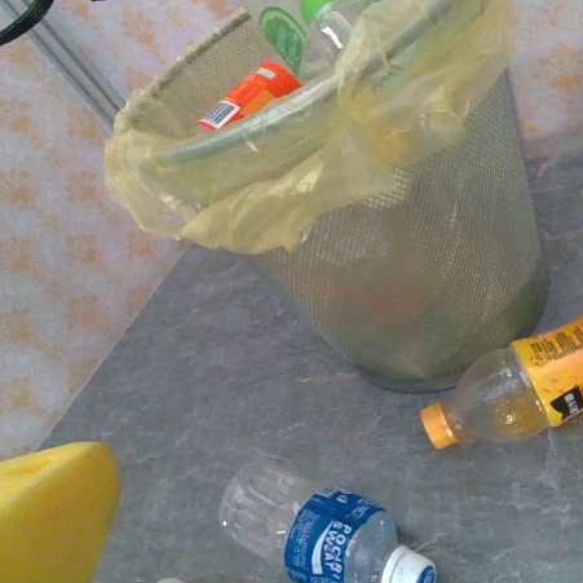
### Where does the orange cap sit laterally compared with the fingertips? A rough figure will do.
Roughly 0.05 metres to the right for the orange cap.

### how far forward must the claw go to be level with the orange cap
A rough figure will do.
Estimated 0.21 metres.

